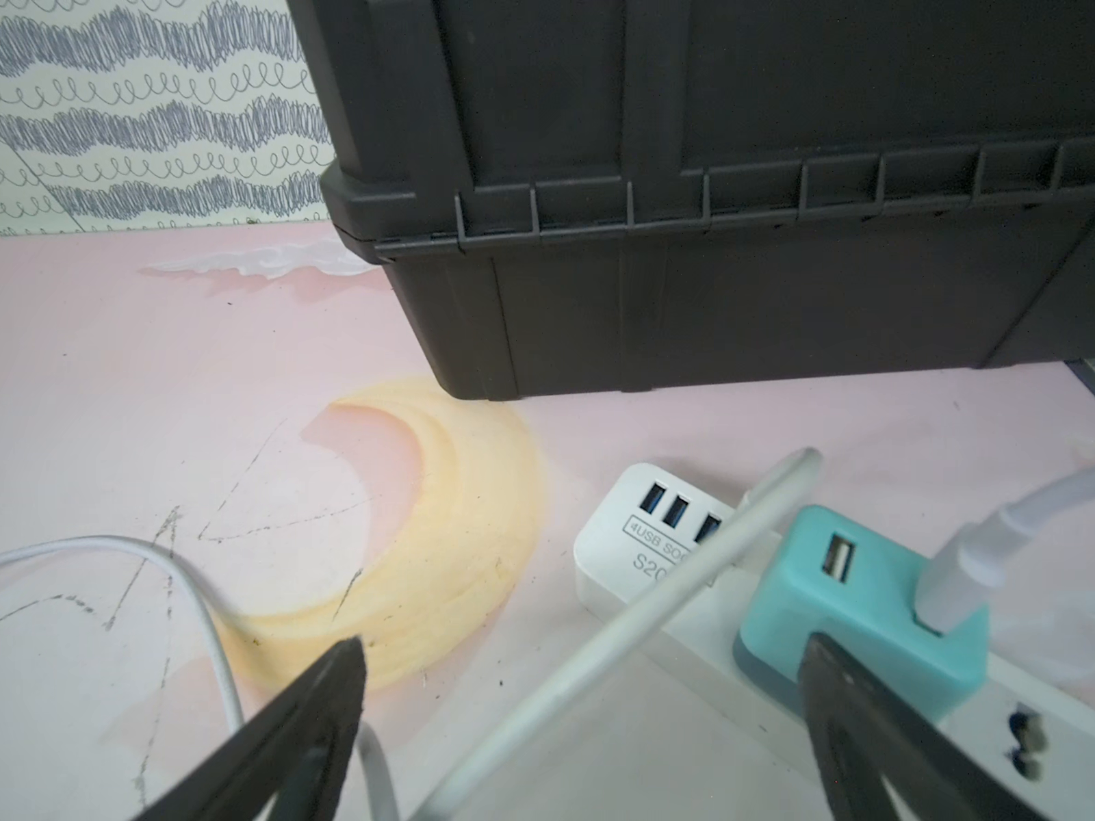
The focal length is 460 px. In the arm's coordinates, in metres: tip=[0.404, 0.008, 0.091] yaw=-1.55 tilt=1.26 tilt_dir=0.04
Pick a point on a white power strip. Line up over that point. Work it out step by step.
White power strip: pixel (642, 560)
Going straight down, the gripper lands at: (591, 749)
Offset right in the image ≈ 0.019 m
Offset up in the image ≈ 0.044 m
Image right, in the arm's axes = (cos(yaw), sin(yaw)) = (cos(-1.55), sin(-1.55)) = (0.021, -1.000)
Image up, in the arm's axes = (-sin(yaw), cos(yaw)) = (1.000, 0.021)
Move = offset right × image right + offset up × image up = 0.019 × (0.021, -1.000) + 0.044 × (1.000, 0.021) = (0.044, -0.018) m
New position = tip + move = (0.404, 0.008) + (0.044, -0.018) = (0.448, -0.010) m
Length of the move = √(0.044² + (-0.018)²) = 0.048 m
Lined up already (within 0.02 m)? 0.048 ≥ 0.02, so no
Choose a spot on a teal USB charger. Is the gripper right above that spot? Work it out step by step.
Teal USB charger: pixel (855, 605)
Going straight down, the gripper lands at: (591, 749)
Offset right in the image ≈ 0.058 m
Offset up in the image ≈ 0.009 m
Image right, in the arm's axes = (cos(yaw), sin(yaw)) = (cos(-1.55), sin(-1.55)) = (0.021, -1.000)
Image up, in the arm's axes = (-sin(yaw), cos(yaw)) = (1.000, 0.021)
Move = offset right × image right + offset up × image up = 0.058 × (0.021, -1.000) + 0.009 × (1.000, 0.021) = (0.010, -0.058) m
New position = tip + move = (0.404, 0.008) + (0.010, -0.058) = (0.414, -0.050) m
Length of the move = √(0.010² + (-0.058)²) = 0.059 m
Lined up (within 0.02 m)? 0.059 ≥ 0.02, so no
